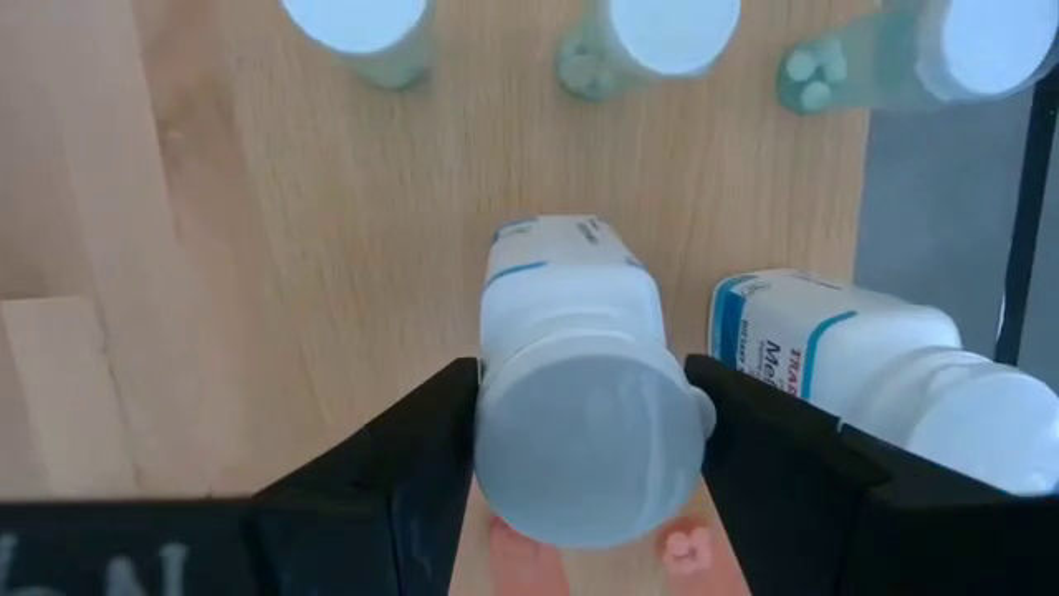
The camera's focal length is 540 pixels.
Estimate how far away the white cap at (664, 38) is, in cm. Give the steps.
Physical size ≈ 2.3 cm
Edge pixels: (616, 38), (732, 38)
Size in pixels = 732 - 616 = 116 px
Depth = focal length * physical size / size in pixels = 540 * 2.3 / 116 = 10.7 cm
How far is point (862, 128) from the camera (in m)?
0.174
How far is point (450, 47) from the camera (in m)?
0.153
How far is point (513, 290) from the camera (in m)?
0.101
